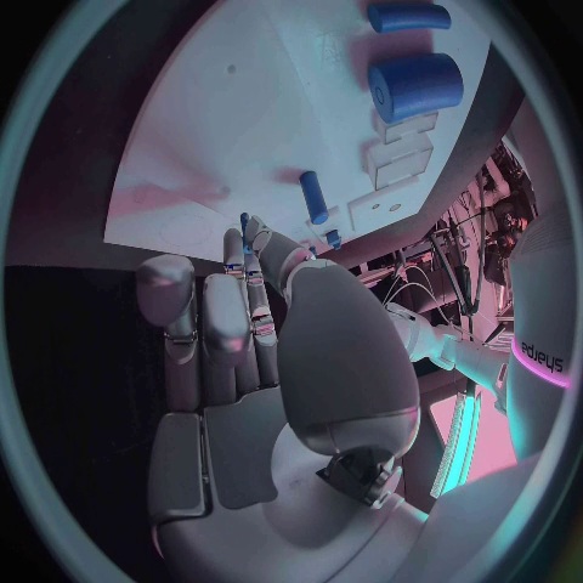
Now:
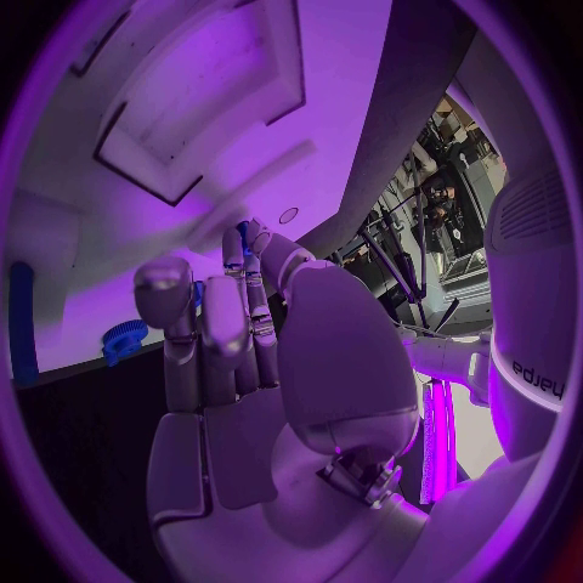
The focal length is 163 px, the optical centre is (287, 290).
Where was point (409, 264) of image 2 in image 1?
[467, 277]
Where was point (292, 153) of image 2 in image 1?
[408, 180]
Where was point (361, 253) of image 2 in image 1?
[424, 260]
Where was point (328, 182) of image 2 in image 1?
[418, 195]
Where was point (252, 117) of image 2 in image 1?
[407, 172]
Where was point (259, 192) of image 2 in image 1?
[391, 193]
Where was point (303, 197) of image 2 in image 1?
[404, 200]
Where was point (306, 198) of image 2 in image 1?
[405, 201]
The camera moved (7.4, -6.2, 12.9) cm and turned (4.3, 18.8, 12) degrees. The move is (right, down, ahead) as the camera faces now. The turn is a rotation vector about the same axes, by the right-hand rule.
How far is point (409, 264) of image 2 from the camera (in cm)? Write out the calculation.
In image 1: (467, 277)
Lens distortion: too large to triangulate
Depth by eye ≈ 56.4 cm
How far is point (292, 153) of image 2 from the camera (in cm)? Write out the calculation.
In image 1: (408, 180)
Lens distortion: too large to triangulate
Depth by eye ≈ 9.5 cm
